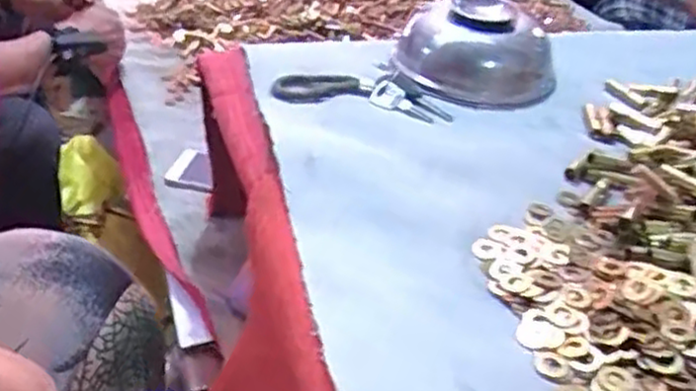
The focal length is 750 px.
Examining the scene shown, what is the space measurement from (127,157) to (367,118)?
0.440 meters

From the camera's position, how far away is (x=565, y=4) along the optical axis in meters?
1.457

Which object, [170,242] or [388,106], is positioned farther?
[170,242]

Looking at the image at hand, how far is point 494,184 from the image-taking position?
0.501 metres

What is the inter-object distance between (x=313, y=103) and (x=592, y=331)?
0.275 metres

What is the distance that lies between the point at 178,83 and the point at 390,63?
0.504 meters

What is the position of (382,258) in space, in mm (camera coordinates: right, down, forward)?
(20, 36, 428)

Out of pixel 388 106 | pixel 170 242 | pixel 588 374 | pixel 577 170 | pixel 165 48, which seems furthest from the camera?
pixel 165 48

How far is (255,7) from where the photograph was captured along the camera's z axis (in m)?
1.238

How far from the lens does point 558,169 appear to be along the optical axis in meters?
0.526

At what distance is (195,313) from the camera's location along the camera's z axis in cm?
67.6

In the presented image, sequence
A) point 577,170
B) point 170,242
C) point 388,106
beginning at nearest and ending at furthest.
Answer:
point 577,170
point 388,106
point 170,242

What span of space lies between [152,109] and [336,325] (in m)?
0.712

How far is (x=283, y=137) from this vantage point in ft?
1.639

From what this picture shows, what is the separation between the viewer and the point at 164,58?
1.136 metres

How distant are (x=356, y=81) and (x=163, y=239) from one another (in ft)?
0.957

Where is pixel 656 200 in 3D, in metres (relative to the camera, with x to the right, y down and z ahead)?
(0.199, 0.003, 0.480)

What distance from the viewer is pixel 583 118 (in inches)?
23.59

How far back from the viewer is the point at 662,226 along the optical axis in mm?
452

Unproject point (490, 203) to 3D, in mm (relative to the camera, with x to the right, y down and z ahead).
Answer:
(92, 5, 480)

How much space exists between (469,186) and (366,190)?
0.239 ft

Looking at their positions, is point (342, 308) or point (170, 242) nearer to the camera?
point (342, 308)

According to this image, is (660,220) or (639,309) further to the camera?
(660,220)
